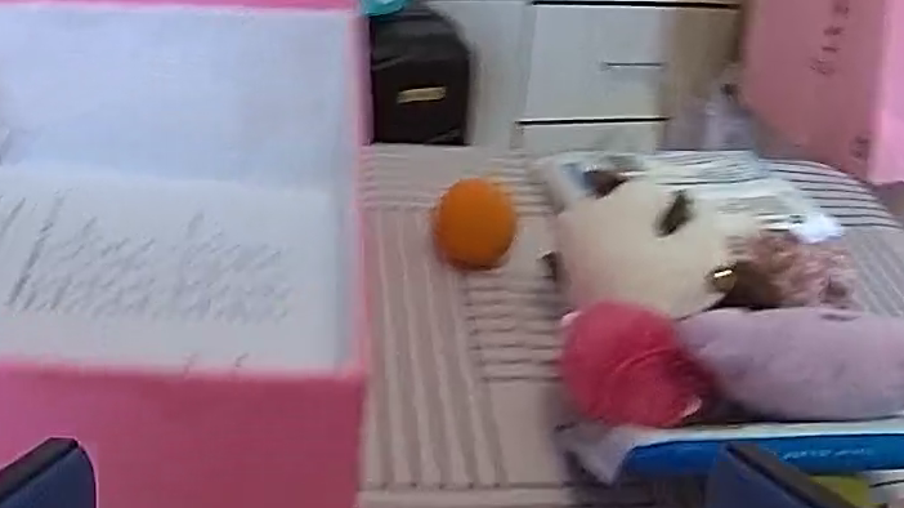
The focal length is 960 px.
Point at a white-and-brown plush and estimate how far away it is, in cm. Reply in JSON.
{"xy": [632, 243], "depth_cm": 37.0}
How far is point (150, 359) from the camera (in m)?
0.373
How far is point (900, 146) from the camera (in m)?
0.961
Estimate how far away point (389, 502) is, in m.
0.323
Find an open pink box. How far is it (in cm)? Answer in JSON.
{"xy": [79, 409], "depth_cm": 20.6}
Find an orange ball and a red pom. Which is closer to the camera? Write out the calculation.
Orange ball: pixel (473, 226), depth ≈ 44.2 cm
Red pom: pixel (626, 360), depth ≈ 30.9 cm
Depths: 30.9 < 44.2
Closer to the camera: red pom
